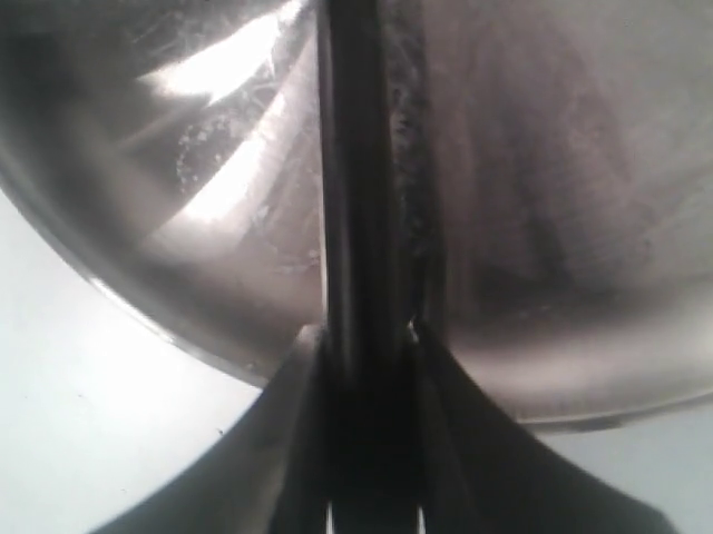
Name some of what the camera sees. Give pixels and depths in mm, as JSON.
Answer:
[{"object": "knife", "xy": [357, 167], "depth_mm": 102}]

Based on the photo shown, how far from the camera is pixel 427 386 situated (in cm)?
8.9

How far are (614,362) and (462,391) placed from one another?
5.3cm

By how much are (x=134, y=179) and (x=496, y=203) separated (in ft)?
0.32

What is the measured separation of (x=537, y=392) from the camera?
124mm

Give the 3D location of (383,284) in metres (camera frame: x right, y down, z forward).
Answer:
(0.005, 0.008, 0.100)

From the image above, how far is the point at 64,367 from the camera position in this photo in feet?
0.57

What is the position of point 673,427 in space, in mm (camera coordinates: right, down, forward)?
(74, 43, 129)

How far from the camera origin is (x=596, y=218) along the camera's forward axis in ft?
0.40

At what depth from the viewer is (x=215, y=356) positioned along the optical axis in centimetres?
14.6

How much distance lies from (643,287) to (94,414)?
0.16 meters

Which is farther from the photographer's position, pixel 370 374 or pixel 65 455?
pixel 65 455

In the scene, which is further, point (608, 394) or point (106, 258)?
point (106, 258)

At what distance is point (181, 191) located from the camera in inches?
5.84

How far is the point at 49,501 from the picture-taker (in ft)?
0.62

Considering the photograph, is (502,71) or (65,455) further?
(65,455)

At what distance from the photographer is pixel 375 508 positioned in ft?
0.32

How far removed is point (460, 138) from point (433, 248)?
2.7 centimetres
